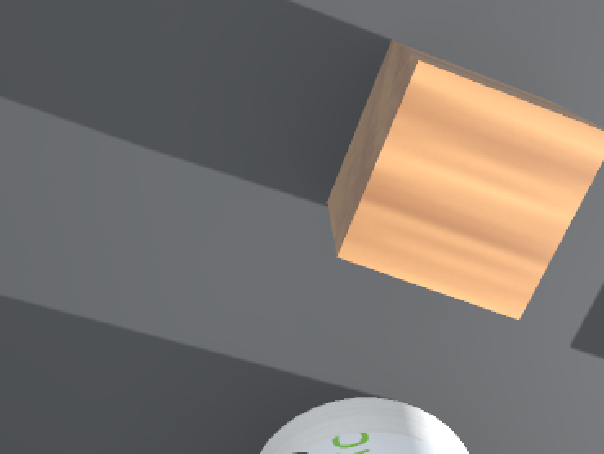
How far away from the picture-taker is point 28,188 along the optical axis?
16.8 cm

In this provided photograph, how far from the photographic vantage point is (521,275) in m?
0.14

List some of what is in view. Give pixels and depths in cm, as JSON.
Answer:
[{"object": "block", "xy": [461, 182], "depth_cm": 13.5}]

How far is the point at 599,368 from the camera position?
0.18 meters

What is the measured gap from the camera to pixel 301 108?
165mm

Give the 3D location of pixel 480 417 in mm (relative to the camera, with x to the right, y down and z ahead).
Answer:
(41, 44, 187)

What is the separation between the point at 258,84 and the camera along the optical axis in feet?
0.54

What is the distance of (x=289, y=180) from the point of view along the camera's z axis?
0.554ft

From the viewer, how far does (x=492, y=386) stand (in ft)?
0.60

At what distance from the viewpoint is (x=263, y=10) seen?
0.521 feet
